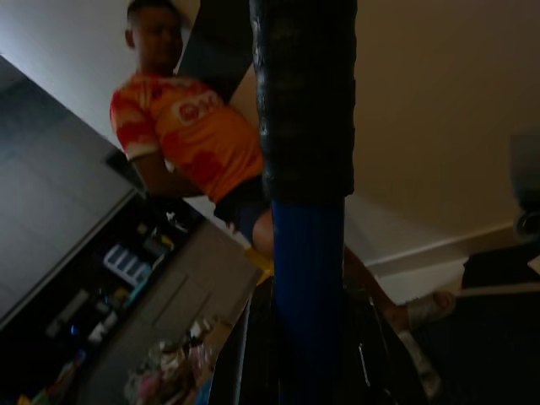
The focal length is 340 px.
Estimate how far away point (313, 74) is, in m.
0.07
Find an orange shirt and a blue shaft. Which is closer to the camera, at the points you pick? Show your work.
Orange shirt: at (175, 116), depth ~ 102.8 cm
Blue shaft: at (308, 232), depth ~ 7.1 cm
Compare the depths: 7.1 < 102.8
Closer to the camera: blue shaft
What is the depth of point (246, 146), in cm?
107.6
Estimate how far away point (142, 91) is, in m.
1.03
